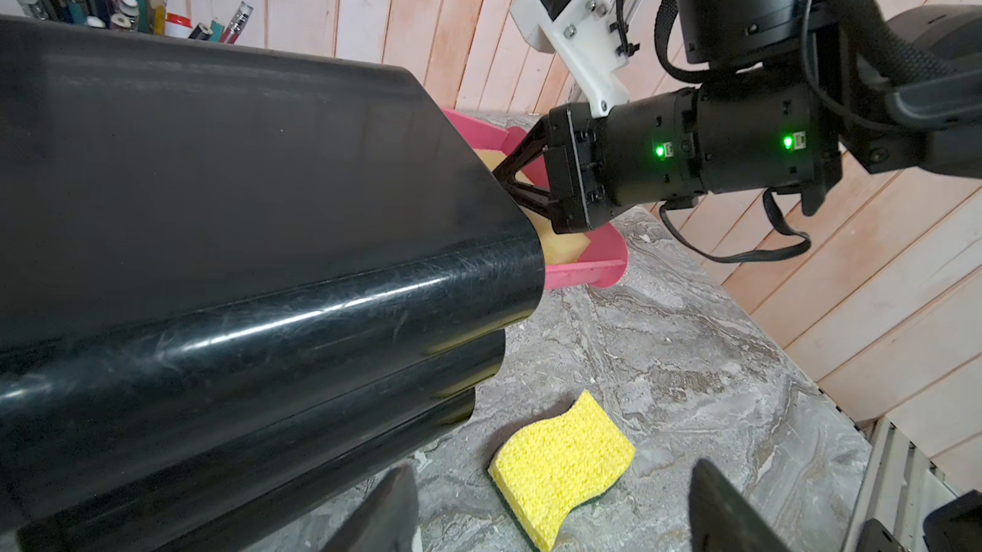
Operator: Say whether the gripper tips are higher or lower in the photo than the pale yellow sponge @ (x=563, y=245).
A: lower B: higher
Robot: A
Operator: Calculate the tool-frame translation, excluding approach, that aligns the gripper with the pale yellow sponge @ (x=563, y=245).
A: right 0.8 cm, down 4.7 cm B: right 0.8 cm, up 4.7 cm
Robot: A
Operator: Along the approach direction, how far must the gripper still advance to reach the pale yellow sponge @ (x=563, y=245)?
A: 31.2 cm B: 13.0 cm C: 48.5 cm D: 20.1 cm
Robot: D
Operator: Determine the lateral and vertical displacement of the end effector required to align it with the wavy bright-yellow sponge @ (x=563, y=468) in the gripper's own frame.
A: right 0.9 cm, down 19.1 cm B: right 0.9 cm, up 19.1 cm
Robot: A
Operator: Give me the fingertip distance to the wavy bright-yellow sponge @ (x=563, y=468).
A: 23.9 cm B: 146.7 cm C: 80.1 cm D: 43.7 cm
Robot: A
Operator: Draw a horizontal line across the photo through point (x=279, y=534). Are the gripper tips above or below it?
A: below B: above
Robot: B
